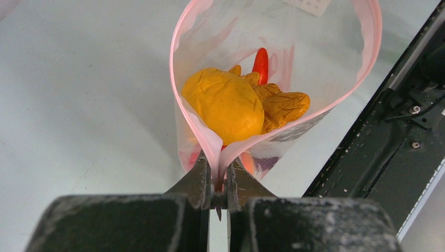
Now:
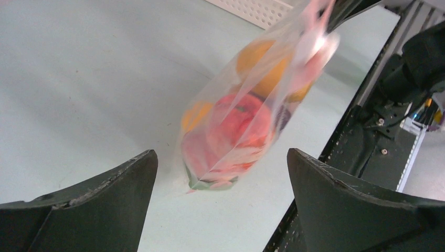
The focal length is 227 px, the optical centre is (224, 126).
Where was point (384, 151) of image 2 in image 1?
[415, 144]
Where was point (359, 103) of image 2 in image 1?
[391, 85]
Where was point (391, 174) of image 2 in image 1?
[421, 171]
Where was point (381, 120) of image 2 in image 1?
[416, 108]
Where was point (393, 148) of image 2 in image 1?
[429, 141]
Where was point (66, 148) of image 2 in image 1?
[87, 142]
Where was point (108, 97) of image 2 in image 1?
[120, 90]
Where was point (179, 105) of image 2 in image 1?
hidden
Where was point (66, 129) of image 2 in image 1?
[85, 124]
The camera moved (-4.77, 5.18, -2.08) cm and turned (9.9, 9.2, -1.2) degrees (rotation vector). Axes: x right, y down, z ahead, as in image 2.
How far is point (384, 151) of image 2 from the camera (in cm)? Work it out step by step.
In image 1: (415, 144)
Lens distortion: small
Without the rotation = (415, 144) rotated by (-9.9, -9.2, 1.2) degrees = (363, 184)
Disparity in y = 184 − 151 = 33 px
Pixels from centre = 184 − 126 = 58 px
Depth = (focal length × move down − pixels from centre × move ahead) / disparity = (227 × 5.18 − 58 × (-2.08)) / 33 = (1175.86 − (-120.64)) / 33 = 1296.5 / 33 = 39.3 cm
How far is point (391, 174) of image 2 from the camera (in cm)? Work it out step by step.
In image 1: (421, 171)
Lens distortion: small
Without the rotation = (421, 171) rotated by (-9.9, -9.2, 1.2) degrees = (371, 209)
Disparity in y = 209 − 174 = 35 px
Pixels from centre = 209 − 126 = 83 px
Depth = (focal length × move down − pixels from centre × move ahead) / disparity = (227 × 5.18 − 83 × (-2.08)) / 35 = (1175.86 − (-172.64)) / 35 = 1348.5 / 35 = 38.5 cm
